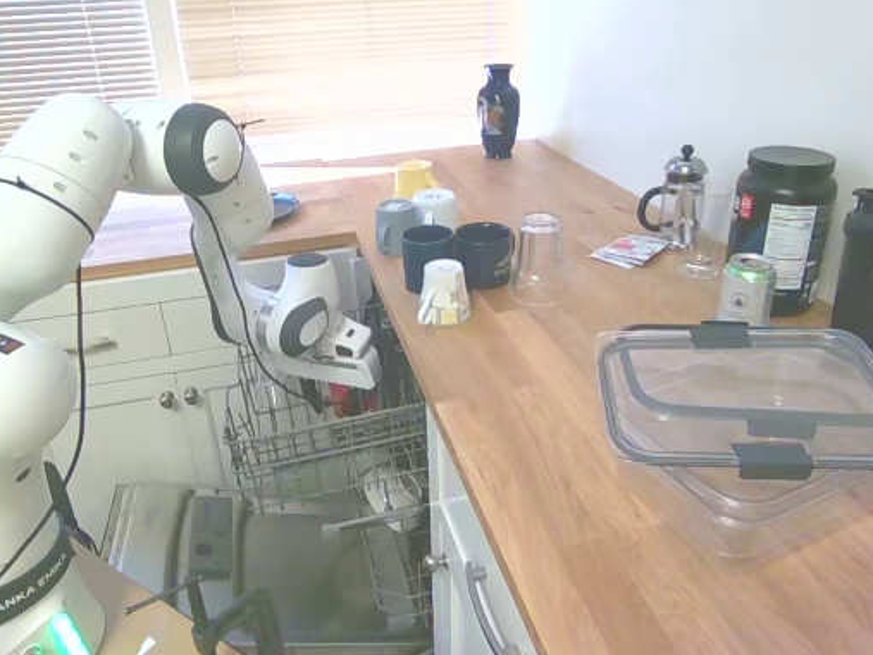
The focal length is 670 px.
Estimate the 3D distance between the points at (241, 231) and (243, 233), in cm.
0.4
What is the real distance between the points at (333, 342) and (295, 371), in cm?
14.0
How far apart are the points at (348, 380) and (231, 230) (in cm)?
42.1
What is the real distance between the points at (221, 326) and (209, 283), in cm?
8.4
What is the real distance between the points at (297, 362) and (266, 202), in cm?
42.5
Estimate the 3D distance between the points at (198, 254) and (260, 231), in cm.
13.5
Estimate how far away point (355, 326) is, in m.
1.178
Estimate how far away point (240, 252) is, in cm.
92.1
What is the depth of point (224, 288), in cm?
103.4
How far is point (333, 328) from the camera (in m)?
1.143
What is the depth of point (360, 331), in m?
1.169
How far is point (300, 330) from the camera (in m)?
1.029
